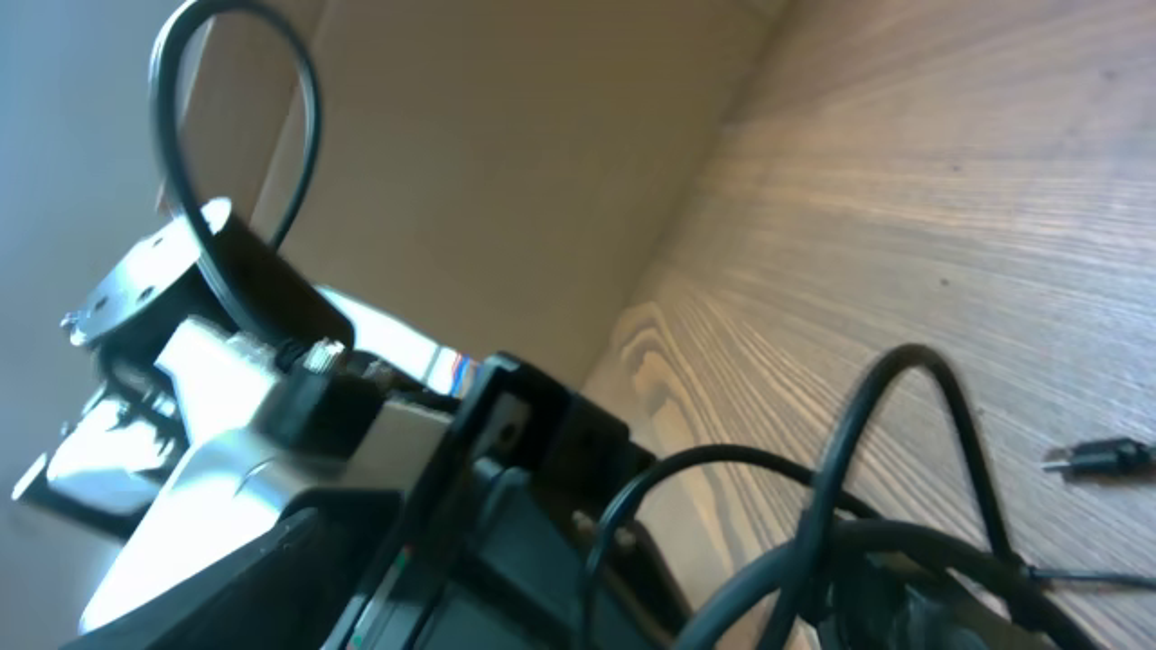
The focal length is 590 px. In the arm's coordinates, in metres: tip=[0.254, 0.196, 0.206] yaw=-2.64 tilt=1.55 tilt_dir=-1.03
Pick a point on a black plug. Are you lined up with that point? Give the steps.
Black plug: pixel (1117, 457)
Where the gripper would land, going straight down: below the picture
Gap right in the picture ≈ 0.035 m
Gap up in the picture ≈ 0.107 m
Picture right, in the arm's axes = (cos(yaw), sin(yaw)) = (cos(-2.64), sin(-2.64)) = (-0.877, -0.481)
Picture up, in the arm's axes = (-sin(yaw), cos(yaw)) = (0.481, -0.877)
Move = gap right * picture right + gap up * picture up = 0.035 * (-0.877, -0.481) + 0.107 * (0.481, -0.877) = (0.021, -0.111) m
Target = tip + move = (0.254, 0.196) + (0.021, -0.111) = (0.275, 0.085) m
Distance to move = sqrt(0.021^2 + (-0.111)^2) = 0.113 m
Lined up (within 0.02 m)? 0.113 >= 0.02, so no
